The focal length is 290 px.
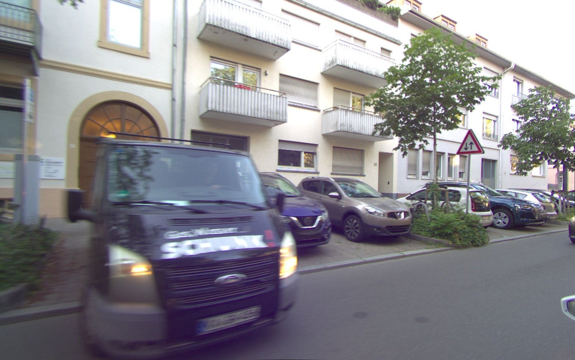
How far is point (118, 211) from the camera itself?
246 centimetres

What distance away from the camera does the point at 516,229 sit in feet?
34.7

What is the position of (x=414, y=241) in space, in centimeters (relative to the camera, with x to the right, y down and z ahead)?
(336, 153, 791)

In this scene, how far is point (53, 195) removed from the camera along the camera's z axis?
28.4 feet

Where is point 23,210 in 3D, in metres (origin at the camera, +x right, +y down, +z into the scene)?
(-5.68, 0.58, 6.30)

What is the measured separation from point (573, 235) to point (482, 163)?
17463 mm

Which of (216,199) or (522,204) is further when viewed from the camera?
(522,204)

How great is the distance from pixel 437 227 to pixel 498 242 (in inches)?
76.3

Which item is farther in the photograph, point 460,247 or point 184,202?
point 460,247

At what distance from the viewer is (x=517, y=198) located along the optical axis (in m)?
11.0

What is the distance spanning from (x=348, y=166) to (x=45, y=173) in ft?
39.2

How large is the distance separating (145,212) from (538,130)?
1888cm

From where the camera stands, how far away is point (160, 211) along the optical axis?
2662 millimetres

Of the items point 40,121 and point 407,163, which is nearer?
point 40,121

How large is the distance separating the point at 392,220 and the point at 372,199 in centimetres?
74

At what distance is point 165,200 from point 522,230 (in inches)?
485

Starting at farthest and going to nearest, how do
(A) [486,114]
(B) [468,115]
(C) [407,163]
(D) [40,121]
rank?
(A) [486,114] → (B) [468,115] → (C) [407,163] → (D) [40,121]

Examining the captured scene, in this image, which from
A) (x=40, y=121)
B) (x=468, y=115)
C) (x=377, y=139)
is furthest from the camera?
(x=468, y=115)

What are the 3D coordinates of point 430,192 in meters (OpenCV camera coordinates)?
(4.34, 0.30, 9.09)

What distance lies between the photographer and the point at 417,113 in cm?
913

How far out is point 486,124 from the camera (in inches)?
911

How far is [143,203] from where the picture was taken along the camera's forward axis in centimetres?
282

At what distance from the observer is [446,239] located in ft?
25.2
